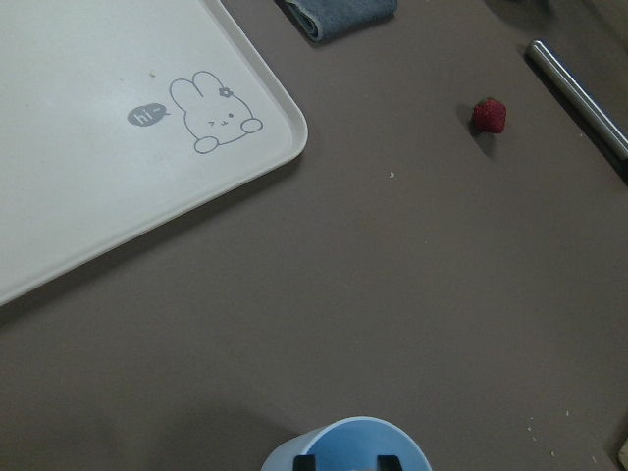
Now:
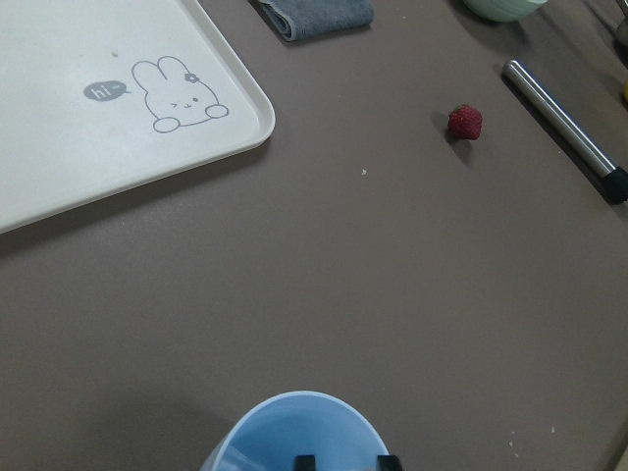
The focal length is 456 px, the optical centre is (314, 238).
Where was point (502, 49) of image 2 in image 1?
[527, 26]
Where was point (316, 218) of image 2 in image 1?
[349, 227]
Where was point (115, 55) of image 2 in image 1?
[152, 75]
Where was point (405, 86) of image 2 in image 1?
[430, 79]
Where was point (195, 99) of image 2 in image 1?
[231, 115]
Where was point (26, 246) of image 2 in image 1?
[95, 277]
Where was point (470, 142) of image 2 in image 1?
[494, 134]
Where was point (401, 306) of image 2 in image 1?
[430, 308]
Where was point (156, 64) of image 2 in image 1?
[191, 81]
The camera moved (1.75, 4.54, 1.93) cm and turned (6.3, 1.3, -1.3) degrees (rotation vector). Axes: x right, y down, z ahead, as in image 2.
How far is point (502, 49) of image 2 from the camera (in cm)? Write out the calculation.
Match in image 1: (527, 26)
Lens distortion: small
Corrected for the turn = (527, 26) rotated by (-6.3, -1.3, 1.3) degrees = (510, 90)
Shift in y = 90 - 49 = 41 px
Pixels from centre = 90 - 238 = -148 px
Depth = (focal length * move down - pixels from centre * move ahead) / shift = (456 * 4.54 - (-148) * 1.93) / 41 = (2070.24 - (-285.64)) / 41 = 2355.88 / 41 = 57.5 cm
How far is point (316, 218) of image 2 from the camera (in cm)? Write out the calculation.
Match in image 1: (349, 227)
Lens distortion: small
Corrected for the turn = (349, 227) rotated by (-6.3, -1.3, 1.3) degrees = (338, 278)
Shift in y = 278 - 218 = 60 px
Pixels from centre = 278 - 238 = 40 px
Depth = (focal length * move down - pixels from centre * move ahead) / shift = (456 * 4.54 - 40 * 1.93) / 60 = (2070.24 - 77.2) / 60 = 1993.04 / 60 = 33.2 cm
